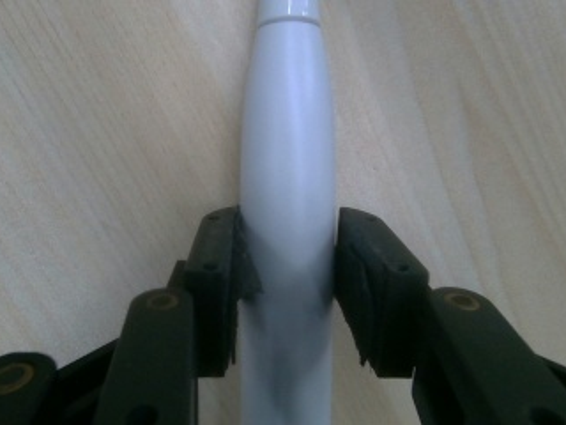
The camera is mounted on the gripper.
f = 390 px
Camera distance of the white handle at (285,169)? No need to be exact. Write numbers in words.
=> Eight centimetres
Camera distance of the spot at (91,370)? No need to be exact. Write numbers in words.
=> Six centimetres
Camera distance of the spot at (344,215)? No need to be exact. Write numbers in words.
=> Ten centimetres
